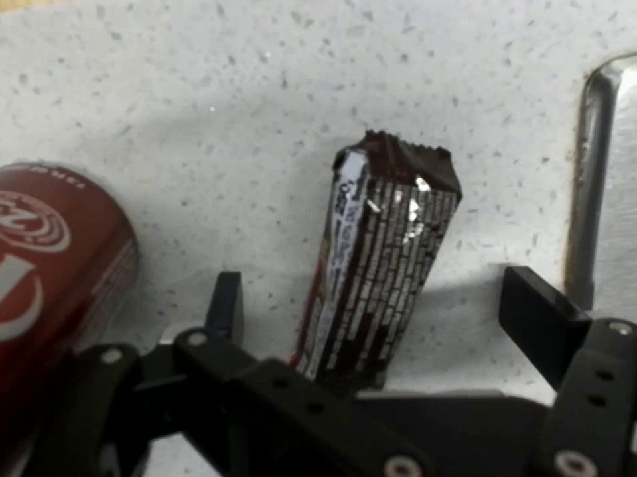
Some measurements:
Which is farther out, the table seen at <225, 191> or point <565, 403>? the table seen at <225, 191>
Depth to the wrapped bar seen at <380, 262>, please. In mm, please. About 132 mm.
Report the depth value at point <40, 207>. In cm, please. The depth is 11.6 cm.
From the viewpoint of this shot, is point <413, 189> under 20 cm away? yep
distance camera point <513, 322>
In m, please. Close to 0.158 m.
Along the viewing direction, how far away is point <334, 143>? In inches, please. Somewhere near 5.8 in.
